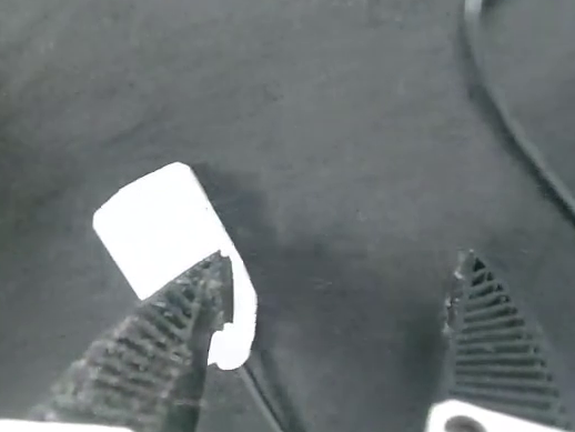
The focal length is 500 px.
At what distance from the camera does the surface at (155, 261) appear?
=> 14.9 cm
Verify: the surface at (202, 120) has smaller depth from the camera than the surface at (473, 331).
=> no
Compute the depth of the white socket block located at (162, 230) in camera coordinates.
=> 14.8 cm
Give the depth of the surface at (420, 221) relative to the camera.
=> 15.6 cm
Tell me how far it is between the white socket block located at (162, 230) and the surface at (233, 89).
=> 4.7 cm
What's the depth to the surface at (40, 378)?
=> 15.9 cm
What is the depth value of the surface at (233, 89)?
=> 14.8 cm
